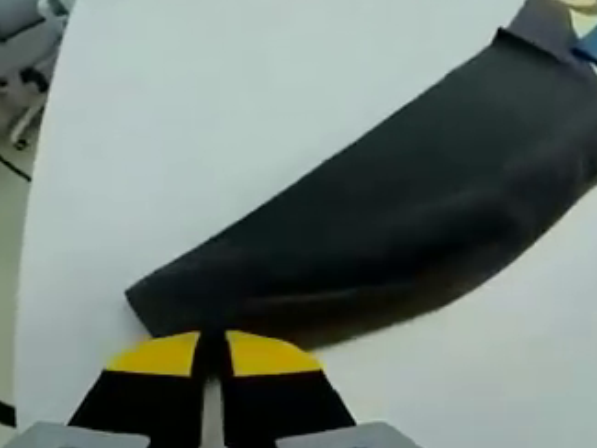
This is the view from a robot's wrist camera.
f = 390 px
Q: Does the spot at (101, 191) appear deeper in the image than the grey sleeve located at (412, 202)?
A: yes
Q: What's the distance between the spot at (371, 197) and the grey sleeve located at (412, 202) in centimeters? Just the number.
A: 2.0
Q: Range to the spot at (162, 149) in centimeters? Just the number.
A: 24.9
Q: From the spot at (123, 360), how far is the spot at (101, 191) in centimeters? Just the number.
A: 17.8
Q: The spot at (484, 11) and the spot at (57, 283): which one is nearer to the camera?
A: spot at (57, 283)
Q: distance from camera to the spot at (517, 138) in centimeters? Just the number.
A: 19.4
